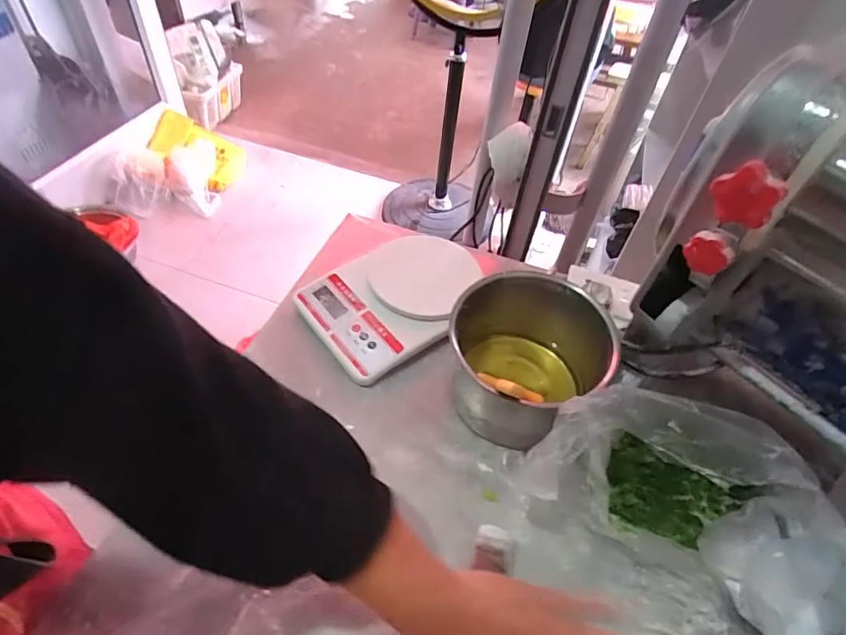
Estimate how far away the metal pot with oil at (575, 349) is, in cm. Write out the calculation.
Edge pixels: (524, 270), (524, 451)
Physical span ≈ 18.1 cm
Span in pixels = 451 − 270 = 181 px
Focal length ≈ 490 px
Depth = focal length × physical span ÷ span in pixels = 490 × 18.1 ÷ 181 = 49.0 cm
